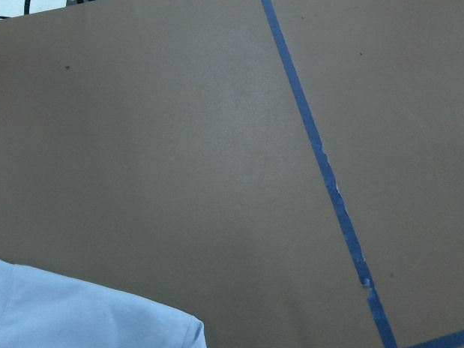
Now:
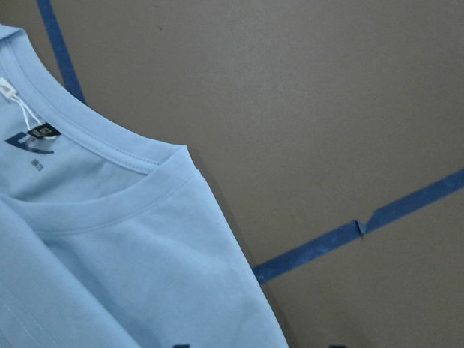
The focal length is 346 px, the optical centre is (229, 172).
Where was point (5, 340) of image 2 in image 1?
out of view
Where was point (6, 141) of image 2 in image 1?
out of view
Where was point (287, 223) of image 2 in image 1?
out of view
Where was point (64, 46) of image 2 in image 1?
out of view
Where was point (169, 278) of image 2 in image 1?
out of view
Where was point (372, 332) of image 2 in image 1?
out of view
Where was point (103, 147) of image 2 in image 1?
out of view
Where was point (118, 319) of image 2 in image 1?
out of view
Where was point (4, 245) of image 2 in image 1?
out of view
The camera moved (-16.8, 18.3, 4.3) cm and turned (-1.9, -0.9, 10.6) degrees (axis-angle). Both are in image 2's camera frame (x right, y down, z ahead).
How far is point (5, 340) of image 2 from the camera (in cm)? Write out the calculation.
In image 1: out of view, so can't triangulate
Estimated depth: about 19.5 cm
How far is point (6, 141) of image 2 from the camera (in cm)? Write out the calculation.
In image 1: out of view, so can't triangulate
Estimated depth: about 23.5 cm
